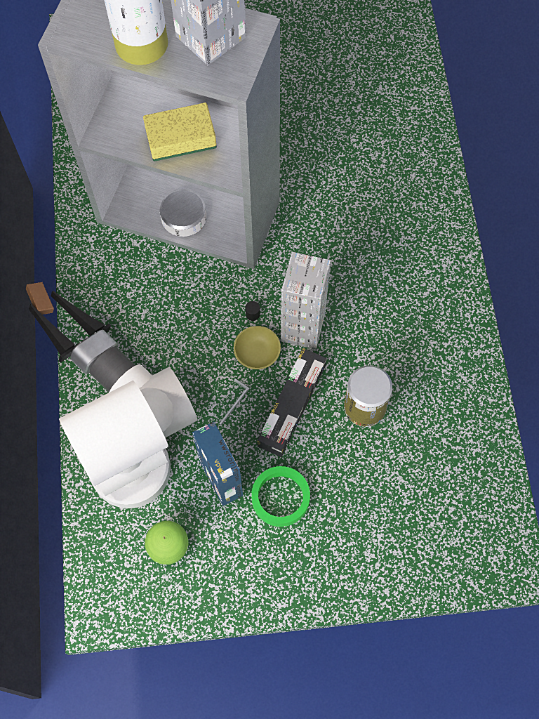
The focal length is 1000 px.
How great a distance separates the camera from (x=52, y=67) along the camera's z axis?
4.834ft

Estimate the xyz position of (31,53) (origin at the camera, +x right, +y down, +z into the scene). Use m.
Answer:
(-0.681, -0.878, 2.877)

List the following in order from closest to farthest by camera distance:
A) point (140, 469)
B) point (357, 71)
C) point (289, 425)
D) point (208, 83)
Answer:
point (208, 83) < point (140, 469) < point (289, 425) < point (357, 71)

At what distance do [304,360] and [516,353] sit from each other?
3.104ft

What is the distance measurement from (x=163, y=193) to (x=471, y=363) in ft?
2.16

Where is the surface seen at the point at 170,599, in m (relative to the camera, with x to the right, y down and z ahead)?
(-0.161, 0.392, 1.638)

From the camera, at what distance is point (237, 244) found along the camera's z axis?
1.87 meters

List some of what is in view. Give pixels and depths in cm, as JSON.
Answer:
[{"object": "hex key", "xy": [236, 401], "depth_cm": 176.1}, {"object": "can", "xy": [368, 395], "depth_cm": 165.1}]

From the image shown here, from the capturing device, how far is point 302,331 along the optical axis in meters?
1.74

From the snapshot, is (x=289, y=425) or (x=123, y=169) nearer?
(x=289, y=425)

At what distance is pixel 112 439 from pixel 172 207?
2.176 ft

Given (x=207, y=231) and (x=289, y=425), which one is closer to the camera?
(x=289, y=425)

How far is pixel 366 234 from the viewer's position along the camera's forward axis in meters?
1.89

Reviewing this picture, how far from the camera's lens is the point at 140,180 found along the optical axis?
1.92 m

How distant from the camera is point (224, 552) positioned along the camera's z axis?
1.67 meters

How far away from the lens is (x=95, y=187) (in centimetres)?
180.1

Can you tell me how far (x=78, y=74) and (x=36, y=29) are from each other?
1.48m

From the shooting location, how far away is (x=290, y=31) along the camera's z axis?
6.787 ft
